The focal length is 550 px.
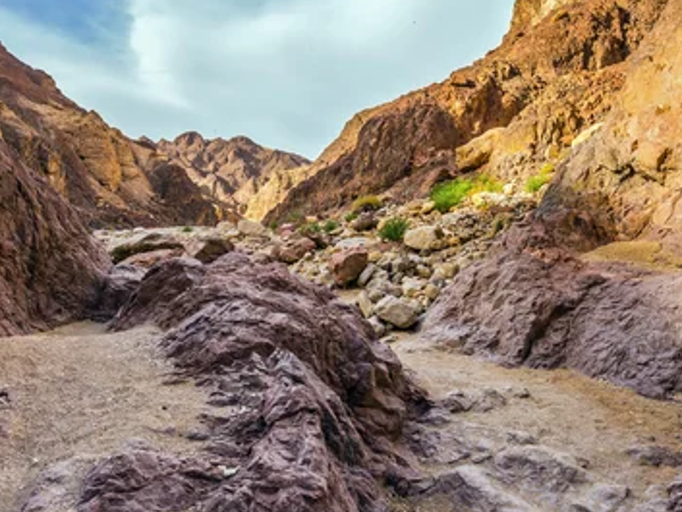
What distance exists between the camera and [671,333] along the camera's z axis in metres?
6.04

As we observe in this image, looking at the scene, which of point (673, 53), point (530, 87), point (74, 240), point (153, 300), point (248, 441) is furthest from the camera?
point (530, 87)

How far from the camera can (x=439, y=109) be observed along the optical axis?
27671 mm

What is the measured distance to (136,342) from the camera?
188 inches

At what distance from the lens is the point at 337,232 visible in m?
16.1

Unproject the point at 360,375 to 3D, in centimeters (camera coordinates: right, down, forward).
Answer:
(16, 112, 515)

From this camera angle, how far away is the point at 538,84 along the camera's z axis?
30.4 m

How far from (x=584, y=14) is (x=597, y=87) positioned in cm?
1423

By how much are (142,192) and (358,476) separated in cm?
4594

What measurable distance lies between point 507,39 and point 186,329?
4012cm

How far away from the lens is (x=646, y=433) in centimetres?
509

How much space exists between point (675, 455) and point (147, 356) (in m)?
4.31

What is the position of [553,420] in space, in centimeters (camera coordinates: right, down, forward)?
(199, 157, 549)

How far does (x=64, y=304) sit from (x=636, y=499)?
233 inches

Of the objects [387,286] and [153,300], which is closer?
[153,300]

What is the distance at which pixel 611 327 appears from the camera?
265 inches

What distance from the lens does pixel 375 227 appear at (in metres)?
15.9

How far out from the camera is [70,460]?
2.78m

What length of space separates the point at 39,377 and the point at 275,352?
1767 millimetres

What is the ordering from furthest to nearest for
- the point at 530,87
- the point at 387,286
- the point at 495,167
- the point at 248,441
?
the point at 530,87, the point at 495,167, the point at 387,286, the point at 248,441

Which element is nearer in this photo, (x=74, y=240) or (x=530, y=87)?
(x=74, y=240)

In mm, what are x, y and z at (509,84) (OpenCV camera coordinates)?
(9069, -9472, 31308)

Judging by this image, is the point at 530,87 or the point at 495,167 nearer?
the point at 495,167
